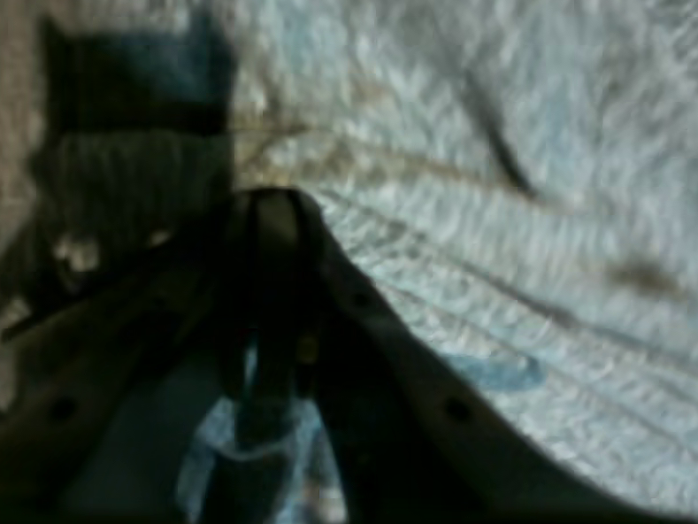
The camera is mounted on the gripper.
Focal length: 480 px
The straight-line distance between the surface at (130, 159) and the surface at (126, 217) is 1.2cm.
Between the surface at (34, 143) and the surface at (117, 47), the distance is 2.7cm.
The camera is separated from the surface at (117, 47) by 9.3cm.
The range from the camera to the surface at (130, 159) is 9.7cm.
